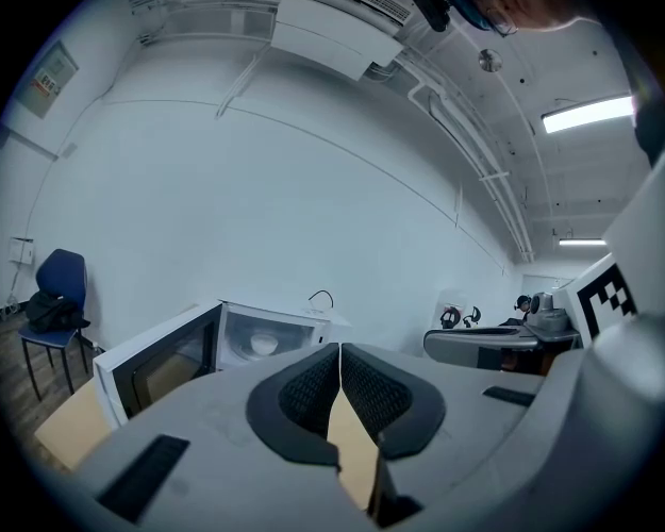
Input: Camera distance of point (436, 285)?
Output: ~1.50m
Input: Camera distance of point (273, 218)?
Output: ~0.93m
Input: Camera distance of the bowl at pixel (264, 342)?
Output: ~0.51m
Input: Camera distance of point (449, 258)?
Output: ~1.58m
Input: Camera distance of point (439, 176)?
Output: ~1.52m
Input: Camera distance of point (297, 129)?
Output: ~0.93m
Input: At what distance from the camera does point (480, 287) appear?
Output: ~1.99m
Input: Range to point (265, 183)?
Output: ~0.89m
